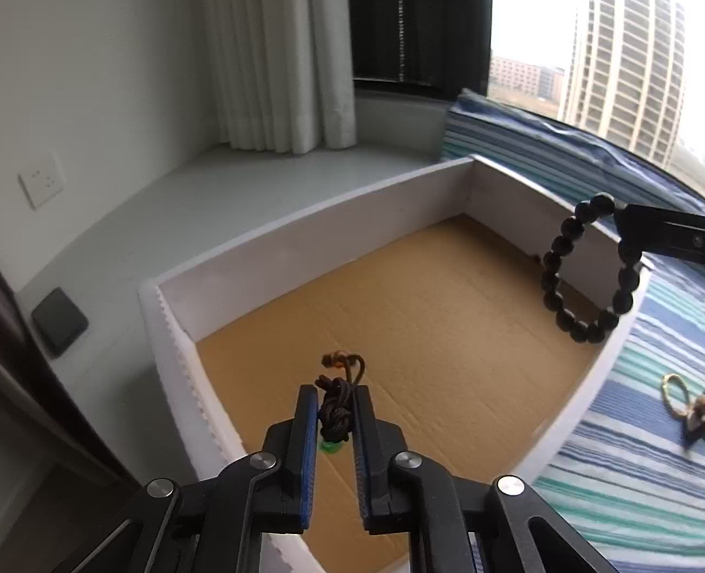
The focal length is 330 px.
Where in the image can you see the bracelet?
[582,277]

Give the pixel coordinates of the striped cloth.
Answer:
(647, 471)

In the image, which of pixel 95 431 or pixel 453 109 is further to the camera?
pixel 453 109

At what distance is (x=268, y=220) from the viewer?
509mm

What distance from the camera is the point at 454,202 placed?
0.47 metres

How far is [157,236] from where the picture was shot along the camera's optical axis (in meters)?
0.50

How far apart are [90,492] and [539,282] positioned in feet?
4.26

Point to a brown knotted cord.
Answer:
[333,412]

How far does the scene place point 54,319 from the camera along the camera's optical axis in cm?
33.7

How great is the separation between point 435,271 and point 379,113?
473 millimetres

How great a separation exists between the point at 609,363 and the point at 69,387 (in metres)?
0.54

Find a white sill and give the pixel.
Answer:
(236, 190)

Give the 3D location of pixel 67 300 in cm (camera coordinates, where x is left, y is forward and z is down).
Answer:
(42.4, 36.4, 1.2)

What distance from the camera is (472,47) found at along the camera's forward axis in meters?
0.58

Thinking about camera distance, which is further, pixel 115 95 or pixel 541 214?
pixel 115 95

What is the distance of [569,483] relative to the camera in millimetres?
211

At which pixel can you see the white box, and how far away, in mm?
(279,244), 334 mm

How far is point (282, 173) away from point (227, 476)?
640mm

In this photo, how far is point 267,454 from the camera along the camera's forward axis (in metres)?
0.08

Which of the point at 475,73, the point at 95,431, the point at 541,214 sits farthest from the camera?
the point at 475,73

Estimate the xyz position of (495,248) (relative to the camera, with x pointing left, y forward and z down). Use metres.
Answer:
(-0.202, 0.440, -0.056)

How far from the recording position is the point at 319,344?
0.33 m
